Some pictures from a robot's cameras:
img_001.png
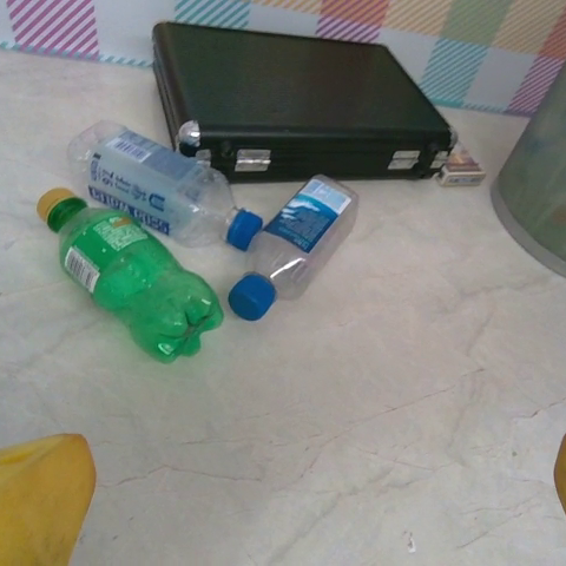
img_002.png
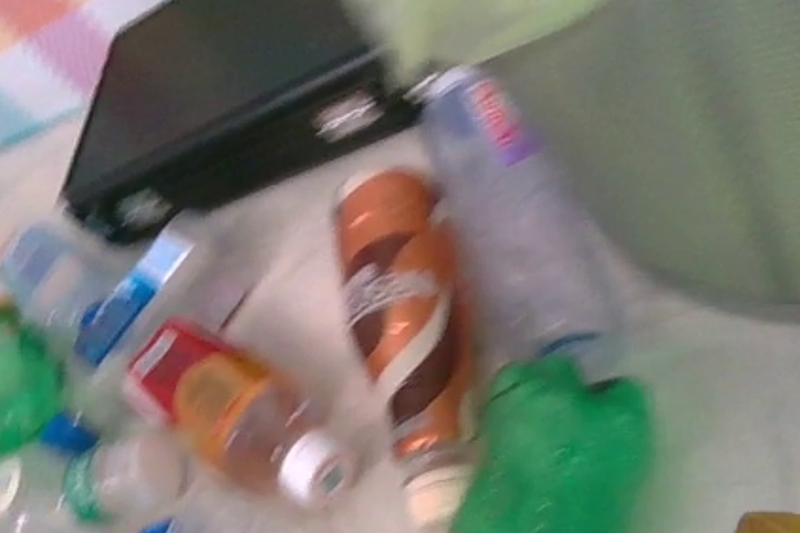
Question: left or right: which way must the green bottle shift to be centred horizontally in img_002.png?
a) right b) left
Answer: a

